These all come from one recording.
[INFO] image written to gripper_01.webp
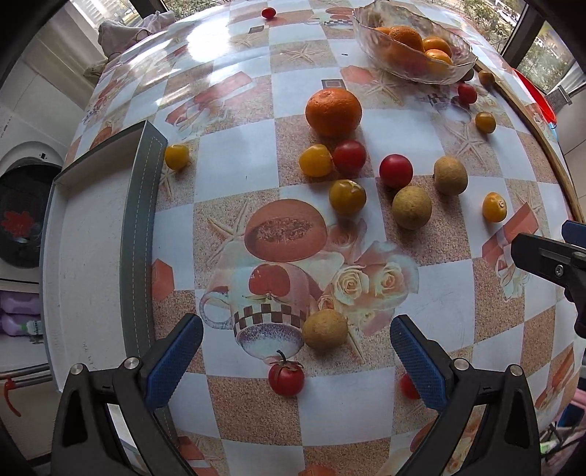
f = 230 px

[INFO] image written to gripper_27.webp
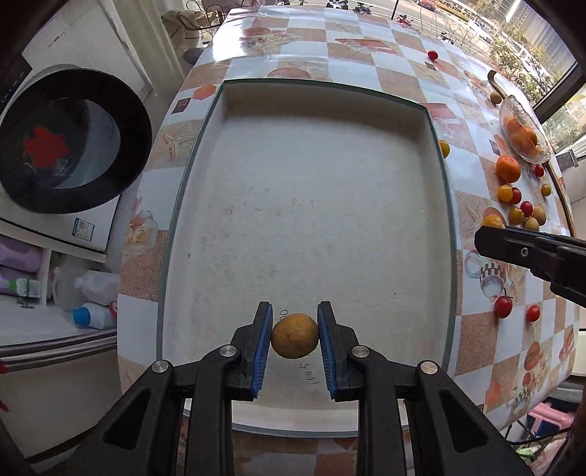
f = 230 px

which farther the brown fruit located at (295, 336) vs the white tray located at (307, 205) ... the white tray
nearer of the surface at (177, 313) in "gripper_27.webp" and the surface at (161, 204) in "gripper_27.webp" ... the surface at (177, 313) in "gripper_27.webp"
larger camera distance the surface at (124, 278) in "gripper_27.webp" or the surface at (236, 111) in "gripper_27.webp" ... the surface at (236, 111) in "gripper_27.webp"
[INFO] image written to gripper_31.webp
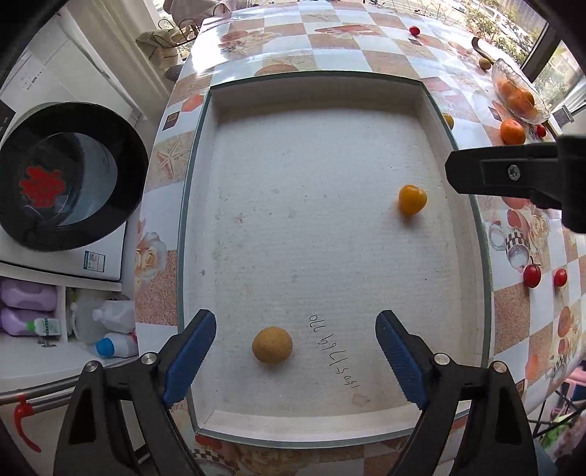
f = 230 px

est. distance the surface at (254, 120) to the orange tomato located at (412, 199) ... 15.5 centimetres
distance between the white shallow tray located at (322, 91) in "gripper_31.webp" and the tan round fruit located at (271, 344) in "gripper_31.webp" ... 21.7 centimetres
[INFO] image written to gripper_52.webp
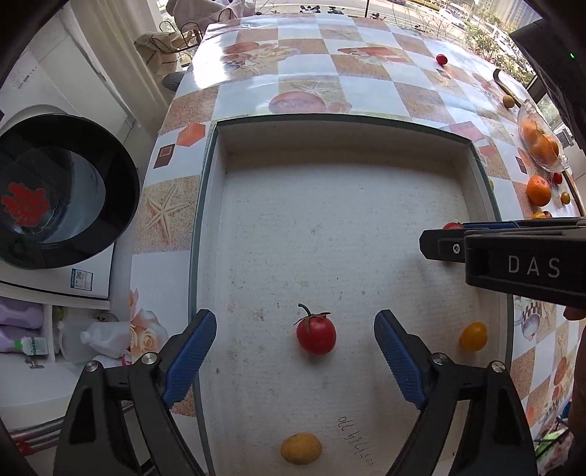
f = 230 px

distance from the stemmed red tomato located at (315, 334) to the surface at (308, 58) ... 29.2 centimetres
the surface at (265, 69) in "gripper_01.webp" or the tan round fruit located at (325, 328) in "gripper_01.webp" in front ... the tan round fruit located at (325, 328) in "gripper_01.webp"
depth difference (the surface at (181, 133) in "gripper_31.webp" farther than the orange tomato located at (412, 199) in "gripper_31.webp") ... 5.2 centimetres
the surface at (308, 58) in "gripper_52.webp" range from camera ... 20.2 centimetres
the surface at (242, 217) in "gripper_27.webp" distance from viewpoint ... 17.4 centimetres
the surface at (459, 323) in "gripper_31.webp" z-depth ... 13.7 centimetres
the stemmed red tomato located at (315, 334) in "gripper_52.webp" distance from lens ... 11.4 centimetres
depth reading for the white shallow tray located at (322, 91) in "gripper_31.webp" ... 17.6 centimetres
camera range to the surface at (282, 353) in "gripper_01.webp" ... 13.3 centimetres
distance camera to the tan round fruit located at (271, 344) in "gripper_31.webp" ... 12.7 centimetres
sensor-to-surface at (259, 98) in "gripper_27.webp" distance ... 19.0 centimetres
